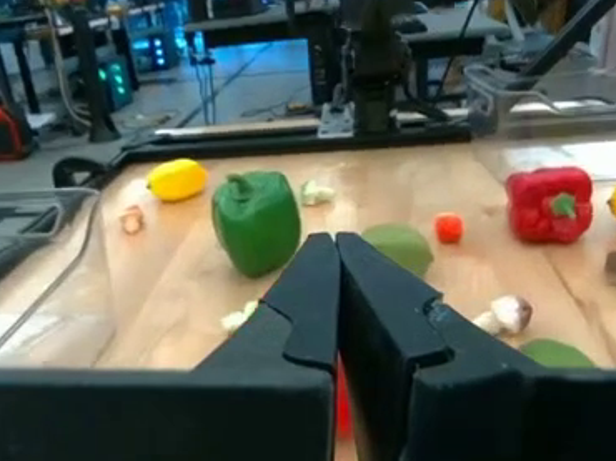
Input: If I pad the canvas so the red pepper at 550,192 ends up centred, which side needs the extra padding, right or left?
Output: Right
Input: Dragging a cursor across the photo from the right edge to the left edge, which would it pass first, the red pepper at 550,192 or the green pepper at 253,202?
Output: The red pepper
